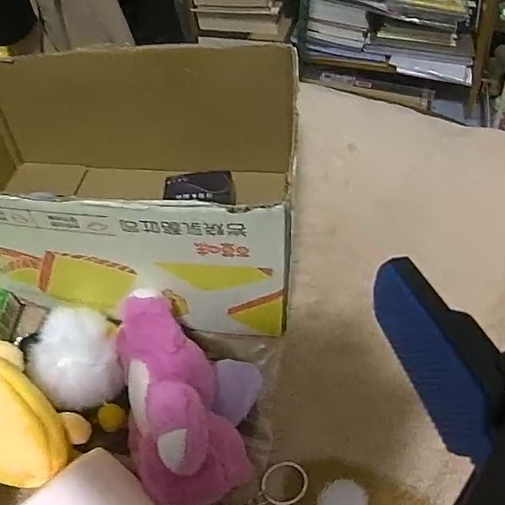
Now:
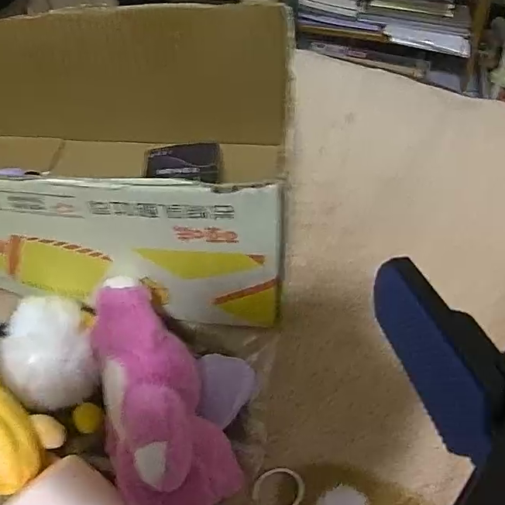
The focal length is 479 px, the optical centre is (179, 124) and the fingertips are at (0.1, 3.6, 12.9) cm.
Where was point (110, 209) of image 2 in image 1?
[139, 227]
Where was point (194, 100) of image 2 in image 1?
[208, 131]
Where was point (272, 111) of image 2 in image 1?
[278, 142]
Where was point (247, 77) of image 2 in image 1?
[257, 111]
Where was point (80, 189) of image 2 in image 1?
[112, 209]
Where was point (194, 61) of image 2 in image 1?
[208, 97]
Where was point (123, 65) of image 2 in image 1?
[144, 99]
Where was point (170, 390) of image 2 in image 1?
[188, 387]
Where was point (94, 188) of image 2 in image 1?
[125, 209]
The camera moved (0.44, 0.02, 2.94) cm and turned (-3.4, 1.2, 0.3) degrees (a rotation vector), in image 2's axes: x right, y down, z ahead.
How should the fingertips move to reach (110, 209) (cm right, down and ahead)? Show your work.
Match in image 1: (139, 227)
Lens distortion: small
With the camera's turn undone = (139, 227) rotated by (3.4, -1.2, -0.3) degrees = (130, 198)
Disparity in x = 130 - 110 = 20 px
Pixels from centre = 130 - 179 = -49 px
Depth = (focal length * move right - pixels from centre * move ahead) / disparity = (479 * 0.44 - (-49) * 2.94) / 20 = (210.76 - (-144.06)) / 20 = 354.82 / 20 = 17.7 cm
Right of the camera = (x - centre x) * depth / focal length = (110 - 179) * 17.7 / 479 = -2.5 cm
Down from the camera = (y - centre y) * depth / focal length = (209 - 124) * 17.7 / 479 = 3.1 cm
From the fingertips = (right, down, depth) - fingertips = (-2.5, 3.1, 17.7) - (0.1, 3.6, 12.9) = (-2.6, -0.5, 4.8) cm
Between the fingers? no
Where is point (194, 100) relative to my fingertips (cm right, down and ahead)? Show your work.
Match in image 1: (208, 131)
Lens distortion: small
With the camera's turn undone = (208, 131) rotated by (3.4, -1.2, -0.3) degrees = (198, 102)
Disparity in x = 198 - 194 = 4 px, too small to triangulate
Estimated depth ≈ 31.8 cm
Right of the camera = (x - centre x) * depth / focal length = (194 - 179) * 31.8 / 479 = 1.0 cm
Down from the camera = (y - centre y) * depth / focal length = (100 - 124) * 31.8 / 479 = -1.6 cm
From the fingertips = (right, down, depth) - fingertips = (1.0, -1.6, 31.8) - (0.1, 3.6, 12.9) = (0.9, -5.2, 18.9) cm
Between the fingers? no
